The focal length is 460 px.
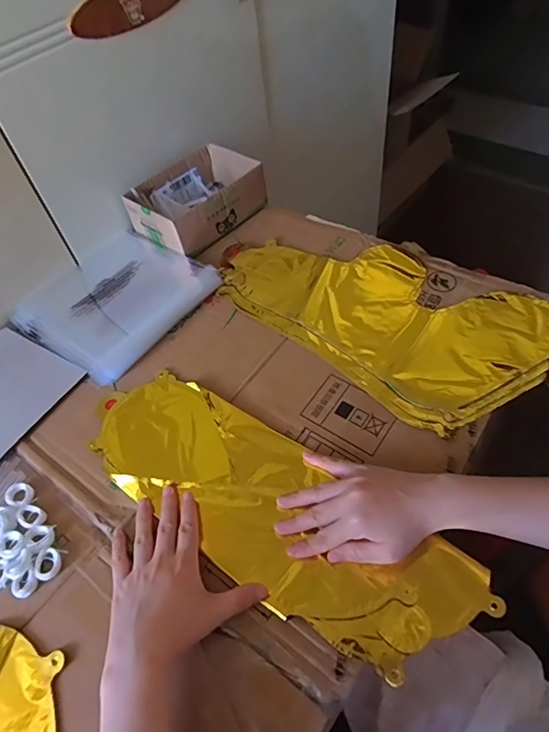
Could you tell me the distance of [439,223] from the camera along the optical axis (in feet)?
6.777

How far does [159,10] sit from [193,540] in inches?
26.48

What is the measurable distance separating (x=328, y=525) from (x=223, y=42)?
77.3 centimetres

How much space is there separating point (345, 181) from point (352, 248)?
2.723 ft

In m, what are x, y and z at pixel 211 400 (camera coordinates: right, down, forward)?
(-0.071, 0.040, 0.525)

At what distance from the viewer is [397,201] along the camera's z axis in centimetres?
200.7

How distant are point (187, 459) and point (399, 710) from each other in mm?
327

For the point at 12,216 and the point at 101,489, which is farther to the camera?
the point at 12,216

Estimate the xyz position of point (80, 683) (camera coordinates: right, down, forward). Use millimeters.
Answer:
(-159, 260, 380)

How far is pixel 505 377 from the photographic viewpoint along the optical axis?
0.533 m

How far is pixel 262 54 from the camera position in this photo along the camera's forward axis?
0.814 m

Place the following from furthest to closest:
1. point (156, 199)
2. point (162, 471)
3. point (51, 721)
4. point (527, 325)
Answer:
point (156, 199)
point (527, 325)
point (162, 471)
point (51, 721)

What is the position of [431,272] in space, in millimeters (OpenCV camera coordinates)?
(218, -129, 643)

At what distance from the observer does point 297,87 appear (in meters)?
1.215

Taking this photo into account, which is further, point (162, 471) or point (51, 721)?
point (162, 471)

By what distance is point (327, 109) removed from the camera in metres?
1.240

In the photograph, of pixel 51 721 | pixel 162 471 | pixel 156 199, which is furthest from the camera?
pixel 156 199

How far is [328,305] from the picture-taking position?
23.78 inches

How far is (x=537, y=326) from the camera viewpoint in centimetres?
56.9

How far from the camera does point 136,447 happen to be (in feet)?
1.646

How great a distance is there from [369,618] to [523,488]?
0.579 ft

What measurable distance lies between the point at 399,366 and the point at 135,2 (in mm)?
571

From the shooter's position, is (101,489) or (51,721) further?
(101,489)
